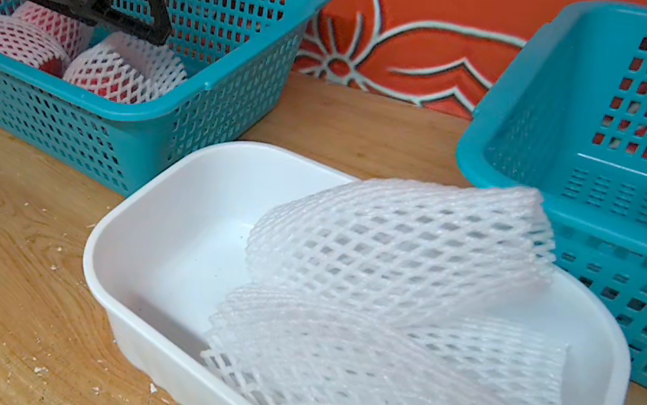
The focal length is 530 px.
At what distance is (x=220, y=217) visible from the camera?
1.262ft

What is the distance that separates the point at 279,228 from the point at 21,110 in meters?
0.265

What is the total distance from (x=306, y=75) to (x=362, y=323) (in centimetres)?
42.4

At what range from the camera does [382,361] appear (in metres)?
0.245

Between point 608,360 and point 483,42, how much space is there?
0.338 meters

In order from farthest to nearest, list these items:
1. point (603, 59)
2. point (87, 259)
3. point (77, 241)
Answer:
1. point (603, 59)
2. point (77, 241)
3. point (87, 259)

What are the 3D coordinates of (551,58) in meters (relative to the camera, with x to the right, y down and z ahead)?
(0.140, -0.087, 0.413)

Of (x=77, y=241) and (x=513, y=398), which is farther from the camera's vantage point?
(x=77, y=241)

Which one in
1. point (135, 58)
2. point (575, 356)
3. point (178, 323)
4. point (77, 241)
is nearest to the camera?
point (575, 356)

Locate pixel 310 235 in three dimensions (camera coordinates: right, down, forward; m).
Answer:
(-0.009, 0.016, 0.287)

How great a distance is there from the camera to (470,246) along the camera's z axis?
10.58 inches

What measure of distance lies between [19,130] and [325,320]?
1.130ft

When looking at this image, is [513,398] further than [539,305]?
No

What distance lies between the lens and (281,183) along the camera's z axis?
0.371 meters

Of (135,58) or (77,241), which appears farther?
(135,58)

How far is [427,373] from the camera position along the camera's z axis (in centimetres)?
24.4

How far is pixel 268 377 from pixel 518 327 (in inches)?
4.96

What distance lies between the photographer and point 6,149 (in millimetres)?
441

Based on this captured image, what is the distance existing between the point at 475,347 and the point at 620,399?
54 mm

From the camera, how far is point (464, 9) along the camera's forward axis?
21.36 inches

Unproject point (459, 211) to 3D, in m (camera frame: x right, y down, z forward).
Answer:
(0.057, 0.004, 0.273)

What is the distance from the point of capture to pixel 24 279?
1.091 ft

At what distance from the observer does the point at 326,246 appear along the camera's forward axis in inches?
11.12
